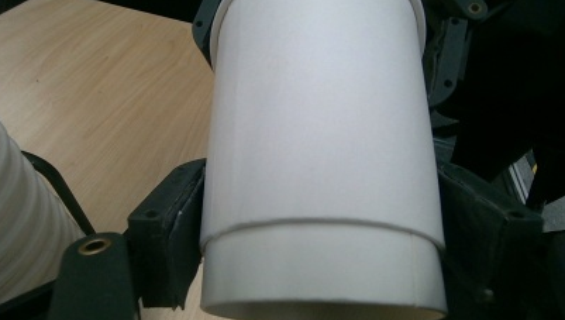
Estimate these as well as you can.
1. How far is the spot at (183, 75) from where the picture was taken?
16.4 in
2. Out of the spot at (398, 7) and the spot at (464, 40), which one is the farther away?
the spot at (464, 40)
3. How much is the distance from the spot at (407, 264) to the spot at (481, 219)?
0.9 in
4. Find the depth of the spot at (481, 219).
2.7 in
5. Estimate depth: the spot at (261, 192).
2.5 in
